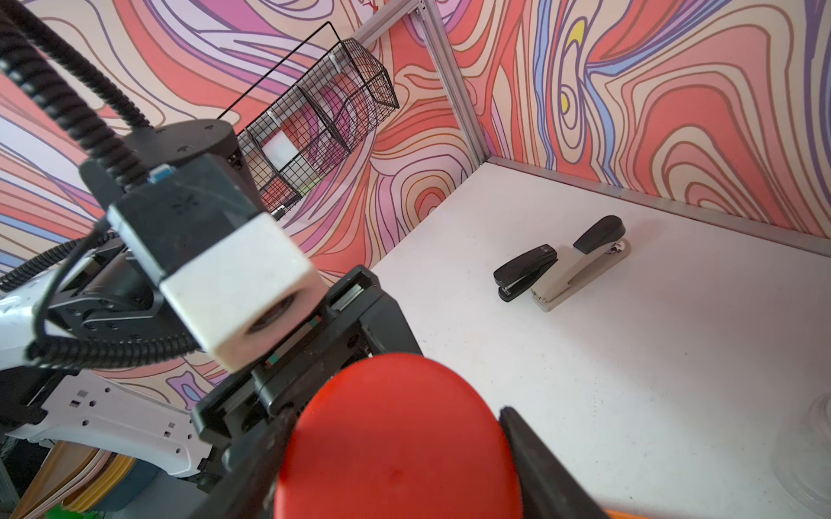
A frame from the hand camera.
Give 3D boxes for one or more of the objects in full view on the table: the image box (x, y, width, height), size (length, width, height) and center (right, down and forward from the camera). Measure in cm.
- beige and black stapler: [531, 215, 100, 96]; [15.5, 7.2, 6.0]; [23.0, -0.3, 45.1] cm

